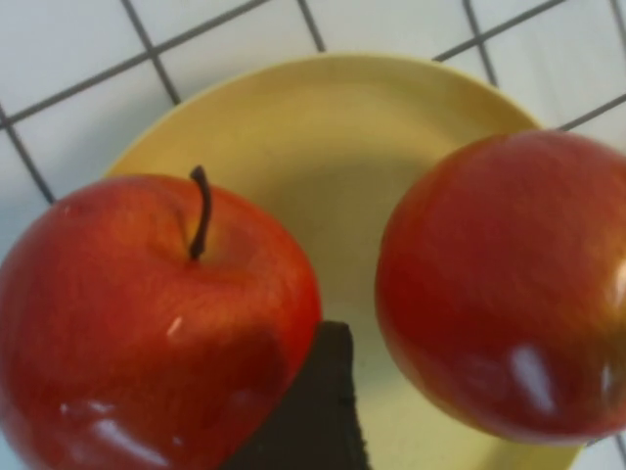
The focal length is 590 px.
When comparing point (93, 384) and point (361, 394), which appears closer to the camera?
point (93, 384)

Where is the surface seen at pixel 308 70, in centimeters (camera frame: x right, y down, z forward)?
(0.0, -5.1, 17.5)

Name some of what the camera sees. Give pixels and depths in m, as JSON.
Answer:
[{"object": "yellow plate", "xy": [323, 128], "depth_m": 0.192}, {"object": "stemmed apple", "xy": [147, 323], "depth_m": 0.111}]

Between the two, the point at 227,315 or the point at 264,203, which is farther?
the point at 264,203

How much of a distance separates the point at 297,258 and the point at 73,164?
0.308 feet

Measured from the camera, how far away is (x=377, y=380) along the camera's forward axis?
0.707ft

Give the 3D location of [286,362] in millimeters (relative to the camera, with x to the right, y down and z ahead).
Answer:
(-5, 25, 122)

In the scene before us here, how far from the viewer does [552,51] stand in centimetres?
20.1

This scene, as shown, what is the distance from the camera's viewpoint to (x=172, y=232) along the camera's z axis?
0.124m

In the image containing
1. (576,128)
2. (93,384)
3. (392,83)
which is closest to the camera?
(93,384)

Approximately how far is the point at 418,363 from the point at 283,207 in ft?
0.279

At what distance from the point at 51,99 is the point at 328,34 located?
0.293ft

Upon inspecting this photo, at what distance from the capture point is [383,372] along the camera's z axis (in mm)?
215

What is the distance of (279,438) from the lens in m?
0.071

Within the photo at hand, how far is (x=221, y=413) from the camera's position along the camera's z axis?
0.375 ft

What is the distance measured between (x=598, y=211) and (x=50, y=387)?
108mm

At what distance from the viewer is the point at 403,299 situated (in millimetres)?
128

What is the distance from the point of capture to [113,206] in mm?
124
